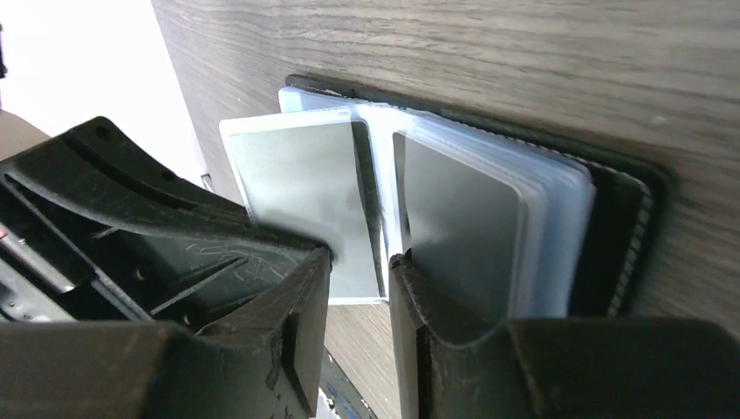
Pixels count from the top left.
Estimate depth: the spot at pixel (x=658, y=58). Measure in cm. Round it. Its depth is about 6 cm.
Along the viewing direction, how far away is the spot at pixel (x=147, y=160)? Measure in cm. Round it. About 17 cm.
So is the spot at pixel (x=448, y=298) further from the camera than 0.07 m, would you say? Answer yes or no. yes
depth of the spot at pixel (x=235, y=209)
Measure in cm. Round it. The depth is 17 cm.
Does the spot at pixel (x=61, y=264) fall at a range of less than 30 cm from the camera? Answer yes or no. yes
